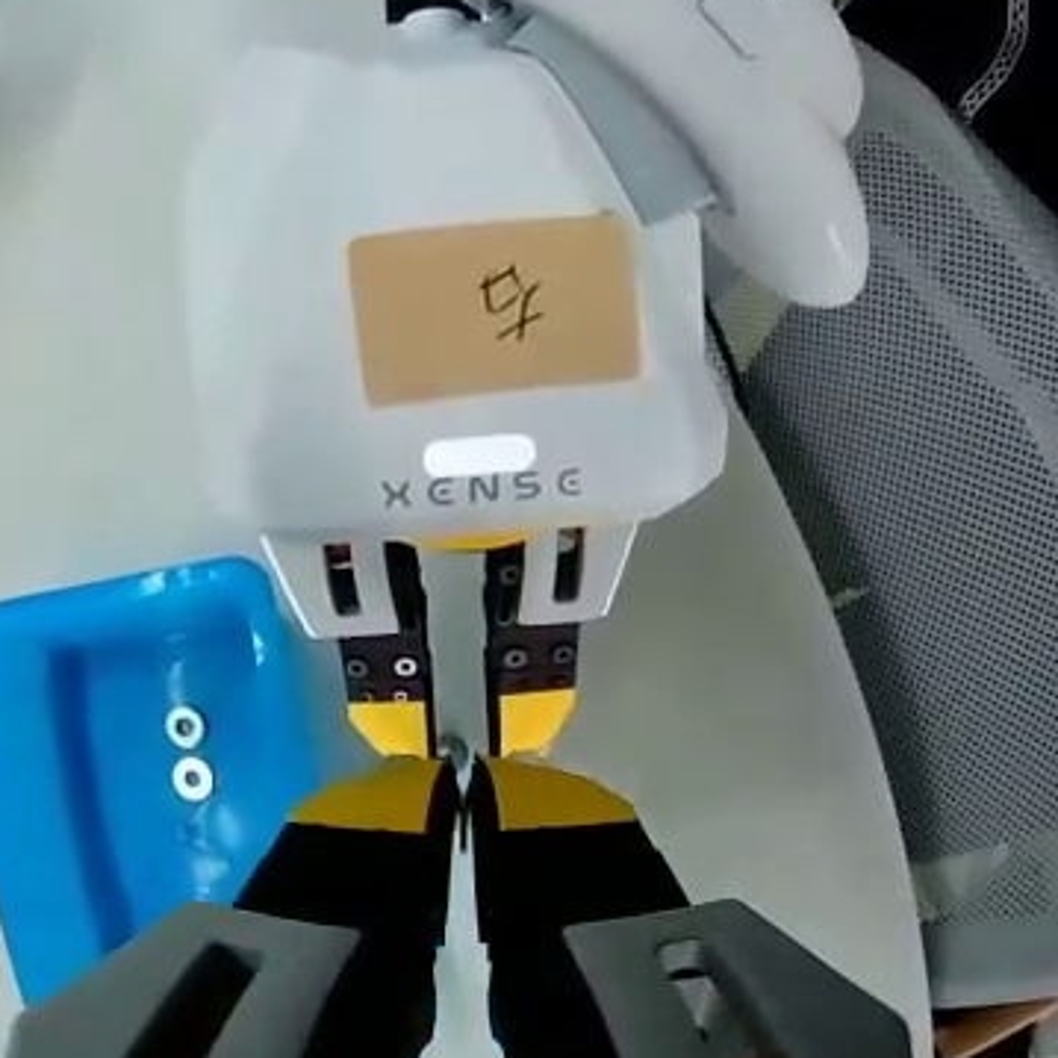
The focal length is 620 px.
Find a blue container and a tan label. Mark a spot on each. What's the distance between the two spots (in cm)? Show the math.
Blue container: pixel (75, 676), depth ≈ 20.5 cm
Tan label: pixel (487, 307), depth ≈ 5.1 cm
Gap across the image ≈ 18.0 cm
Depth gap = 20.5 − 5.1 = 15.4 cm
Distance = √(gap across the image² + depth gap²) = √(18.0² + 15.4²) = 23.7 cm
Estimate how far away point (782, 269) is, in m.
0.06
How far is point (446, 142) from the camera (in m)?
0.05
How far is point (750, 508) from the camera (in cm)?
24.6
